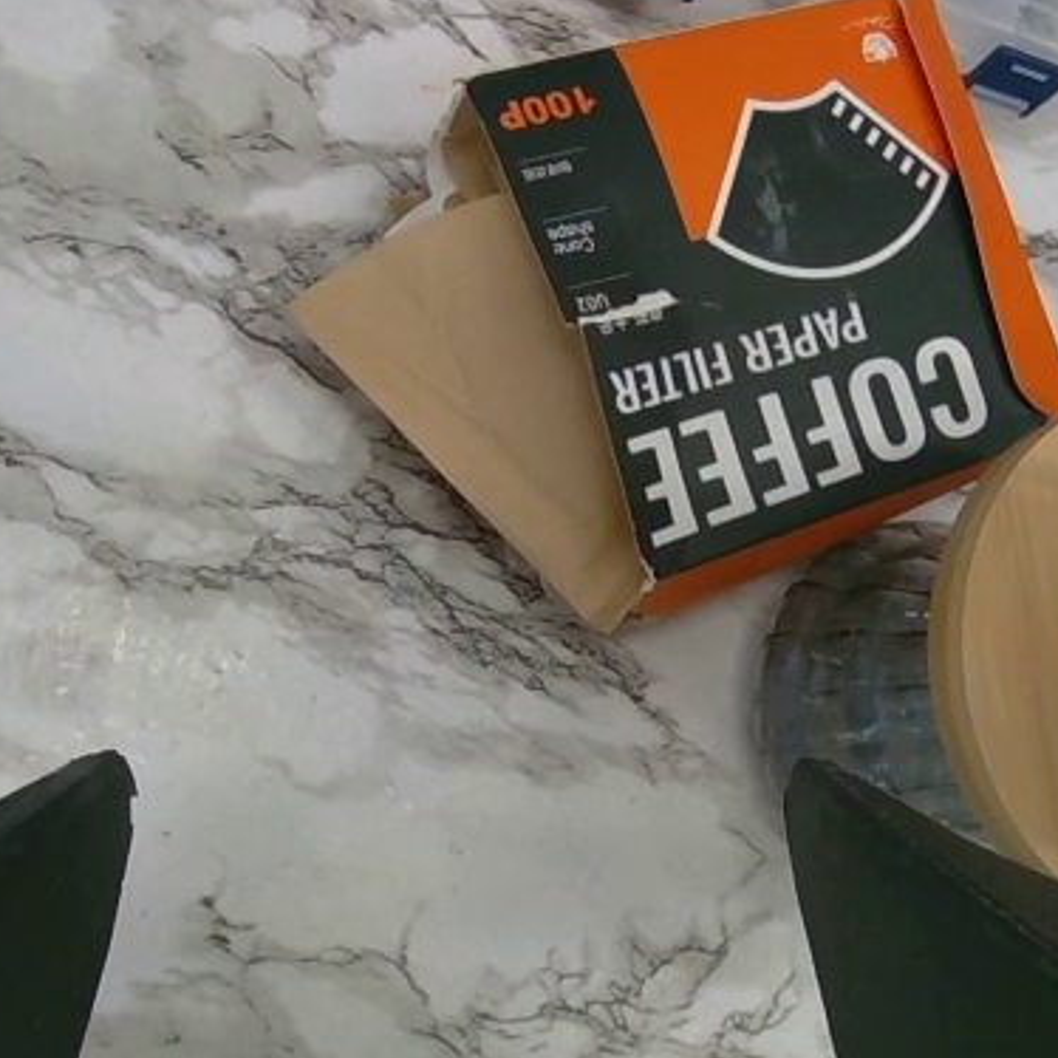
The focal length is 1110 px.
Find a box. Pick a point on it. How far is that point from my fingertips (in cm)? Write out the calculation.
Where the fingertips would meet: at (456, 782), depth ≈ 14.9 cm
Box: at (714, 315), depth ≈ 27.8 cm
Ahead = object depth - fingertip depth = 27.8 - 14.9 = 12.9 cm
Right of the fingertips ≈ 5.9 cm
Down from the fingertips ≈ -10.1 cm
Distance = sqrt(ahead^2 + right^2 + down^2) = sqrt(12.9^2 + 5.9^2 + (-10.1)^2) = 17.4 cm
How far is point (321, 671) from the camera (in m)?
0.298
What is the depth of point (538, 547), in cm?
28.3
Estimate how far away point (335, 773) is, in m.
0.297
